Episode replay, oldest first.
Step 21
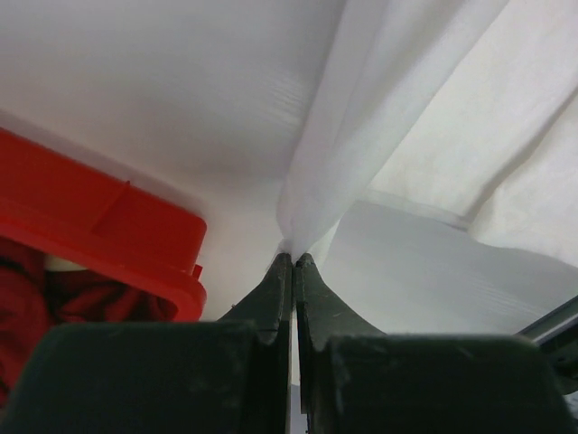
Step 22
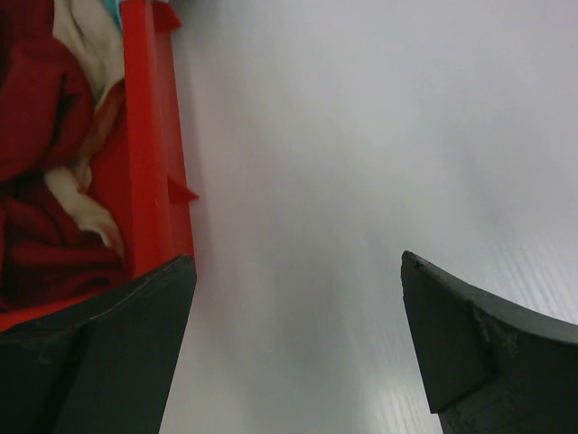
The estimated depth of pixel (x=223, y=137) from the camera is 258mm.
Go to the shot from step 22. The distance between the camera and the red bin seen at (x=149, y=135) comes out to 172mm.
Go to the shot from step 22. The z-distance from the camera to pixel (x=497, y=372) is 76mm.
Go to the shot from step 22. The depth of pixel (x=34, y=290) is 194mm.
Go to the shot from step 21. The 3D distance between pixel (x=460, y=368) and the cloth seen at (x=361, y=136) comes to 173mm.
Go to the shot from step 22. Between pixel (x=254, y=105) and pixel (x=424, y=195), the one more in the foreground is pixel (x=424, y=195).
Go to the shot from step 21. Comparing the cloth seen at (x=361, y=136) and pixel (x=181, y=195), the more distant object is pixel (x=181, y=195).
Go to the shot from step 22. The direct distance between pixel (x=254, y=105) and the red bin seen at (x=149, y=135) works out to 106mm.
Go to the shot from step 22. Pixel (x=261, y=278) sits 226mm from the camera.
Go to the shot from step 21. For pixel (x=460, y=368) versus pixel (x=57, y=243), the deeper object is pixel (x=57, y=243).
